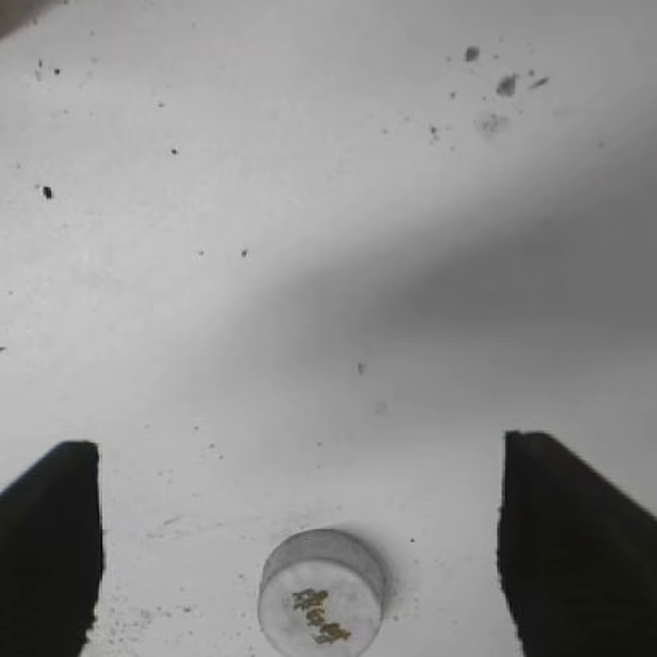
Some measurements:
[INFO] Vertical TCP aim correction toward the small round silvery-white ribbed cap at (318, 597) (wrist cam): down
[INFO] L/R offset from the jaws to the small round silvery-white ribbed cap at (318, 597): 4 millimetres right
